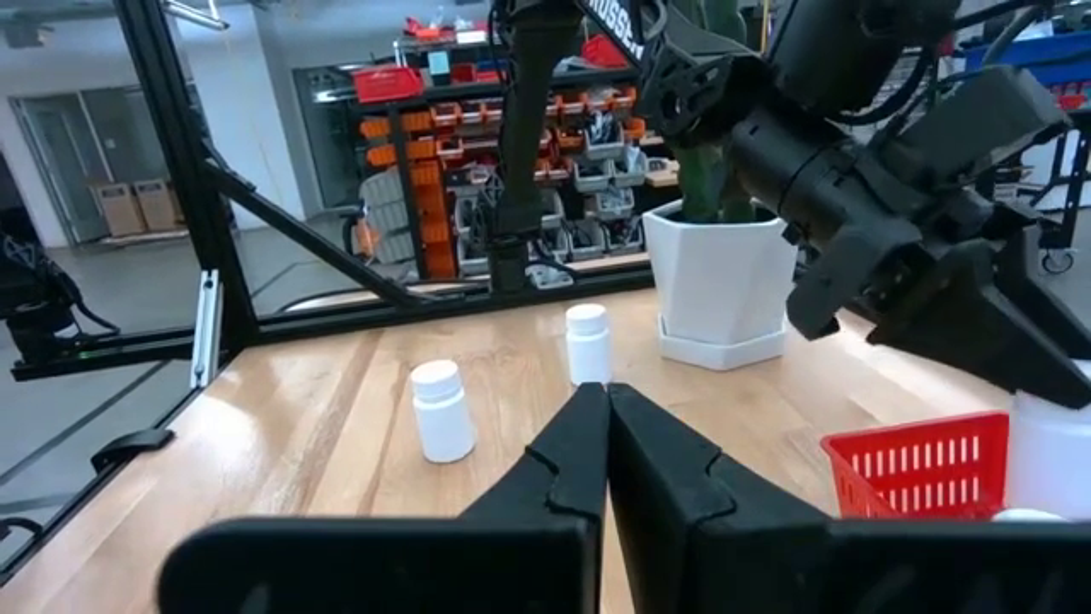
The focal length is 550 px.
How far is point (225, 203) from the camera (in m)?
0.674
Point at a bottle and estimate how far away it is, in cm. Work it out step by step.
Location: (445, 425)
Opposite edges: (429, 362), (454, 461)
Size in pixels = sqrt((454 - 429)^2 + (461 - 362)^2) = 102 px
Actual size ≈ 7.9 cm
Distance = focal length * actual size / size in pixels = 550 * 7.9 / 102 = 42.6 cm
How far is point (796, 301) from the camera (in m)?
0.235
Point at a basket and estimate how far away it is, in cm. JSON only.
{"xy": [923, 469], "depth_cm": 30.7}
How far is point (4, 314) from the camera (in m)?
0.679
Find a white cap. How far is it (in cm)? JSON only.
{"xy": [585, 318], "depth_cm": 49.5}
